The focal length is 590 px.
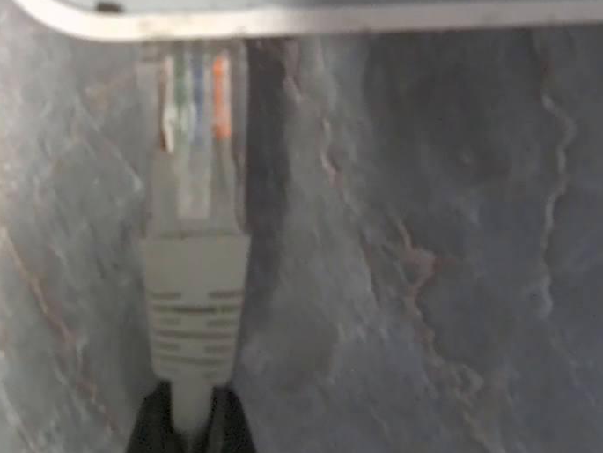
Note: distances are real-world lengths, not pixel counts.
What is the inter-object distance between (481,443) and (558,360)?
19mm

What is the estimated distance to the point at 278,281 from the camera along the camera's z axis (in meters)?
0.096

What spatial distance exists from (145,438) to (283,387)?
0.027m

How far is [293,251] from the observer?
9.4 centimetres

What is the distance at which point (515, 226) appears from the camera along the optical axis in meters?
0.100

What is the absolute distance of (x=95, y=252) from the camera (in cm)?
8.7

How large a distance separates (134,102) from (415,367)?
6.1 centimetres

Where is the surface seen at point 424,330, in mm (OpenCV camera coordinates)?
(18, 14, 105)

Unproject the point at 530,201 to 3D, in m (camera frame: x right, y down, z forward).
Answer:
(0.033, -0.005, 0.098)

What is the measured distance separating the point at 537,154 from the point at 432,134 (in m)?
0.016

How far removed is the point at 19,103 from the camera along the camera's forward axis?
0.074 m

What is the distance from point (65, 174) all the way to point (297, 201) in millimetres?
34

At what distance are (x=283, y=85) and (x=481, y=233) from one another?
0.126 ft

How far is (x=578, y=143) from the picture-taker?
0.313 ft

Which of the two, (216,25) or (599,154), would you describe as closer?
(216,25)

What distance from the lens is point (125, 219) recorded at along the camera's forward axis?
0.280ft

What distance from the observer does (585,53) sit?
0.292 feet

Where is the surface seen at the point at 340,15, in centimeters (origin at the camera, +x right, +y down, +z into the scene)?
(0.5, -2.5, 7.4)

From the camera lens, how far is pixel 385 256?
0.319 ft
